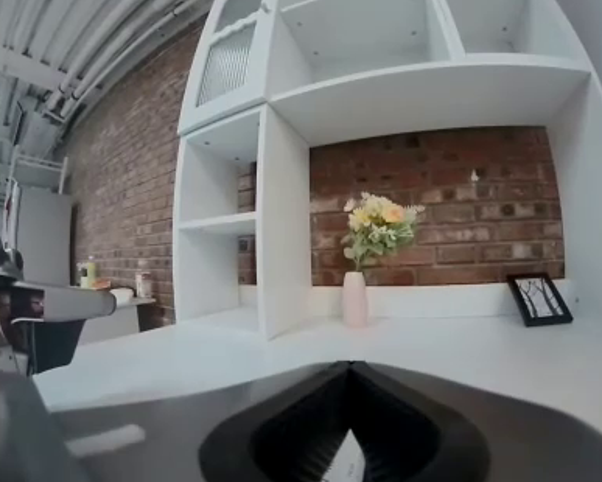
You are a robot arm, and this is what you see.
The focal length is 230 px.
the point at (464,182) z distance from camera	54.9 cm
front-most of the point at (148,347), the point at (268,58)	the point at (148,347)
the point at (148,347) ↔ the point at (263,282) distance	26.1 cm
